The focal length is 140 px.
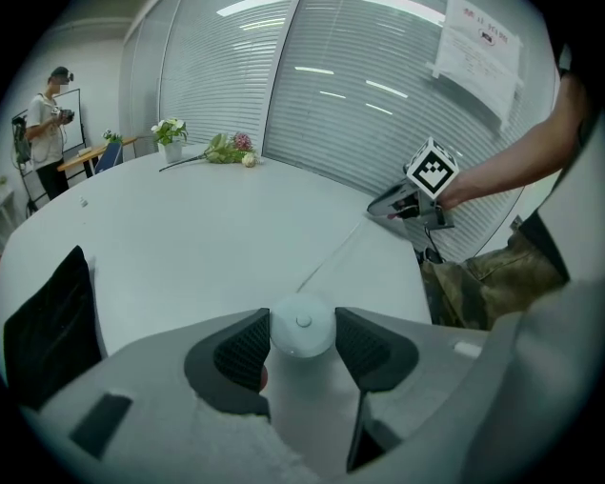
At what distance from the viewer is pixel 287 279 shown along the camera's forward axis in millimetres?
161

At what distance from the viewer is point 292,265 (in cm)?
17.8

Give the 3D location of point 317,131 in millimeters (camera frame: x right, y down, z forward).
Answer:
(57, -413, 452)

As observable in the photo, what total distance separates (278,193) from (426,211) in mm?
300

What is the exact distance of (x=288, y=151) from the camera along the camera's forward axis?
540 mm

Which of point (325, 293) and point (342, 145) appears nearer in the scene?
point (325, 293)

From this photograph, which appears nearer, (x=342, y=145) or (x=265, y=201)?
(x=265, y=201)

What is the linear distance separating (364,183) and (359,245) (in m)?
0.376

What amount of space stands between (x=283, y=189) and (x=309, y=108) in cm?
37.5

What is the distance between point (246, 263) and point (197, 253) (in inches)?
2.47

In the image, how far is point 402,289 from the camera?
0.183 metres

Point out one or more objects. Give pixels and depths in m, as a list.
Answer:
- white round tape measure case (302,328): 0.088 m
- thin white tape (345,241): 0.237 m

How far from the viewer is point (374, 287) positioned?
17.8 centimetres

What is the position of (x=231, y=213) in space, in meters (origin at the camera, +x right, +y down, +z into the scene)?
(-0.118, -0.046, 0.222)

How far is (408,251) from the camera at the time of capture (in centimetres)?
26.2

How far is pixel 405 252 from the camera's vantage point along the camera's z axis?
0.253 m

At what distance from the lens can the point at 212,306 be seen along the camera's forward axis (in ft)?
0.389

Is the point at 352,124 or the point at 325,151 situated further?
the point at 325,151
